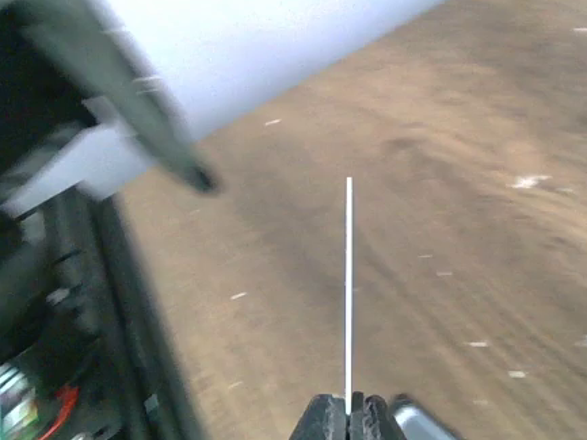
range delta the point at (277, 271) minus the point at (182, 417) = 71 millimetres
point-to-point distance the point at (450, 290)–the point at (277, 271) = 157 millimetres
nearest to cam (the point at (243, 73)|the point at (49, 297)) = The point at (49, 297)
